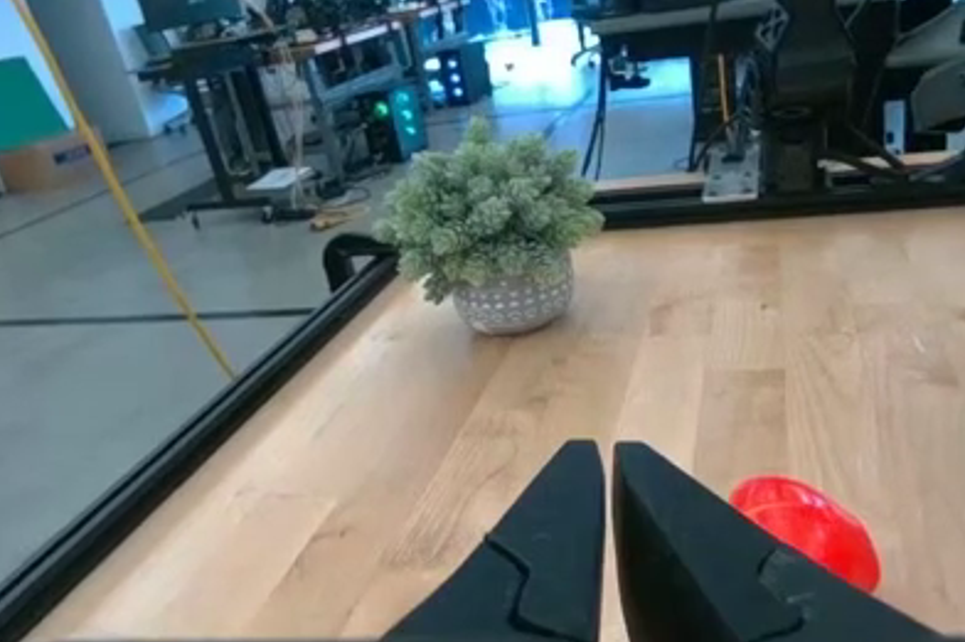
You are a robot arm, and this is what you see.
Operator: To place a caption next to the red toy fruit at (774, 500) inside the gap between the red toy fruit at (774, 500) and the gripper, should it sit to the left or right of the red toy fruit at (774, 500)?
Robot: Left.
Operator: If someone who confuses left with right were asked to point at the object on the right here, which would they point at, the red toy fruit at (774, 500) or the fuzzy pale-green potted plant?
Robot: The fuzzy pale-green potted plant.
Operator: Suppose the red toy fruit at (774, 500) were placed in the fuzzy pale-green potted plant's spot. Would it appear smaller in the camera image than it does now?
Robot: Yes.
Operator: If they were exactly equal in size, which would fill more of the frame: the red toy fruit at (774, 500) or the fuzzy pale-green potted plant?
Robot: The red toy fruit.
